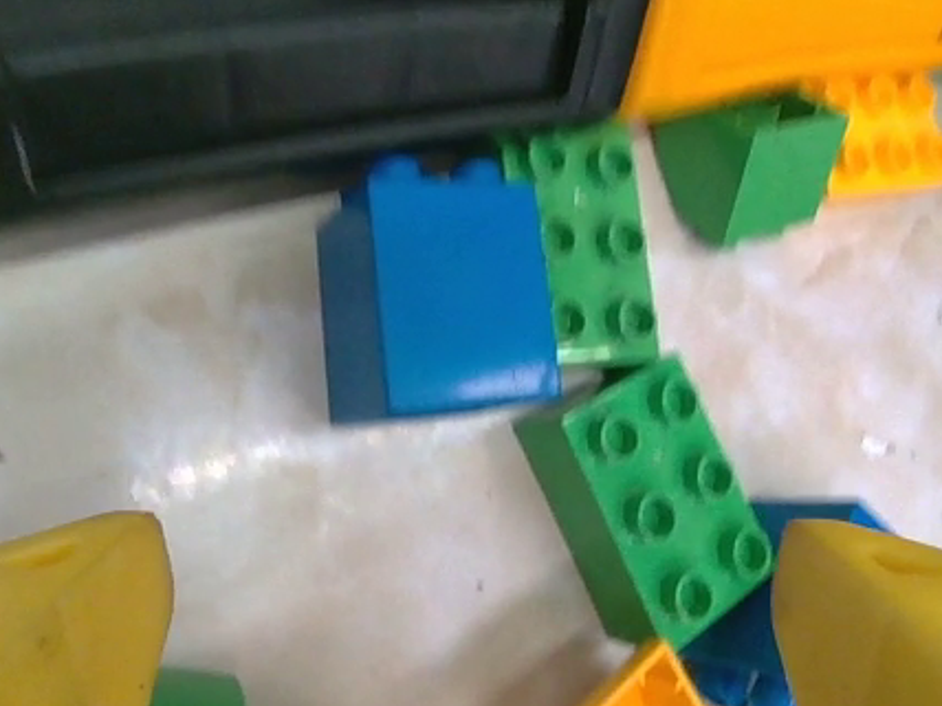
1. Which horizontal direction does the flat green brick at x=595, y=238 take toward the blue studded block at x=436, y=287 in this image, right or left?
left
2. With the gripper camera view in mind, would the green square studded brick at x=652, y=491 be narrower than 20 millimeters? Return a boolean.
false
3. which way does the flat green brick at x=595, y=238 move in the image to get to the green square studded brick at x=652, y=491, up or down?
down
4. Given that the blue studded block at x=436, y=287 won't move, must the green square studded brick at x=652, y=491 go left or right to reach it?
left
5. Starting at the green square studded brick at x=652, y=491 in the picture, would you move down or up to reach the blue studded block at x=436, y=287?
up
